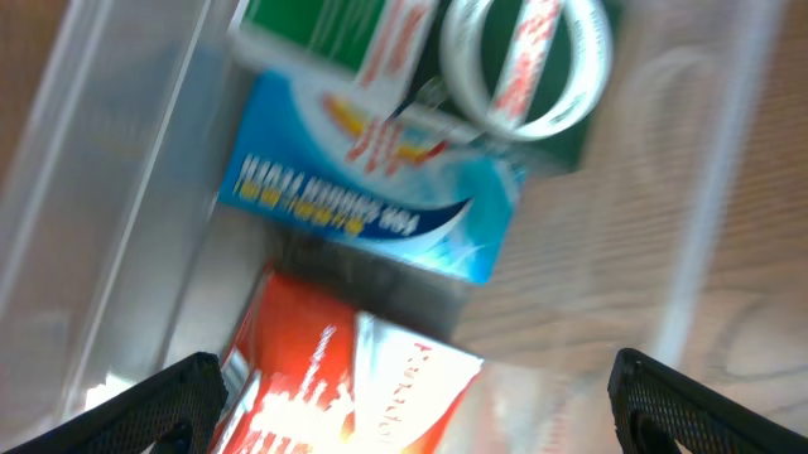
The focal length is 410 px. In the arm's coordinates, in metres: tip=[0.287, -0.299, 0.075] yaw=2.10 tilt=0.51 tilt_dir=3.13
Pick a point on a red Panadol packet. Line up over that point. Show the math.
Red Panadol packet: pixel (346, 385)
Spot straight below the gripper: (365, 321)
Gap right in the image ≈ -0.006 m
Gap up in the image ≈ -0.022 m
Image right, in the arm's axes = (cos(yaw), sin(yaw)) = (cos(2.10), sin(2.10)) = (-0.505, 0.863)
Image up, in the arm's axes = (-sin(yaw), cos(yaw)) = (-0.863, -0.505)
Move = gap right · image right + gap up · image up = -0.006 · (-0.505, 0.863) + (-0.022) · (-0.863, -0.505) = (0.022, 0.006) m
Target = tip + move = (0.287, -0.299) + (0.022, 0.006) = (0.309, -0.293) m
Distance to move = √(0.022² + 0.006²) = 0.023 m
Lined up already (within 0.02 m)? 0.023 ≥ 0.02, so no
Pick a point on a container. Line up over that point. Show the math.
Container: pixel (133, 260)
Spot straight below the gripper: (365, 321)
Gap right in the image ≈ -0.082 m
Gap up in the image ≈ 0.020 m
Image right, in the arm's axes = (cos(yaw), sin(yaw)) = (cos(2.10), sin(2.10)) = (-0.505, 0.863)
Image up, in the arm's axes = (-sin(yaw), cos(yaw)) = (-0.863, -0.505)
Move = gap right · image right + gap up · image up = -0.082 · (-0.505, 0.863) + 0.020 · (-0.863, -0.505) = (0.024, -0.081) m
Target = tip + move = (0.287, -0.299) + (0.024, -0.081) = (0.311, -0.380) m
Distance to move = √(0.024² + (-0.081)²) = 0.084 m
Lined up already (within 0.02 m)? 0.084 ≥ 0.02, so no
